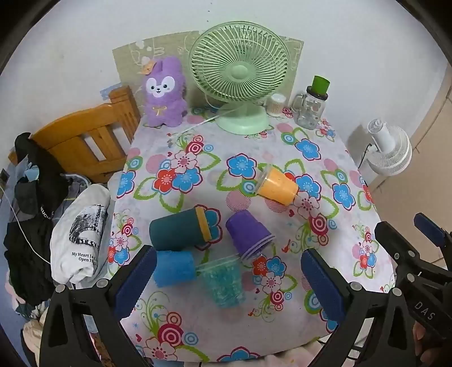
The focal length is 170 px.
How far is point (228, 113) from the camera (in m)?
0.495
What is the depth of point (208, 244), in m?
0.328
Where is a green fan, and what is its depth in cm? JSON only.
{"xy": [239, 61], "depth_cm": 25.8}
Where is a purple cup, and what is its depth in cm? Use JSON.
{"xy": [250, 235], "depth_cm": 27.5}
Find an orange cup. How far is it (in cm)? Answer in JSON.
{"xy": [273, 185], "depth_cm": 33.1}
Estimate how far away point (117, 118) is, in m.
0.476
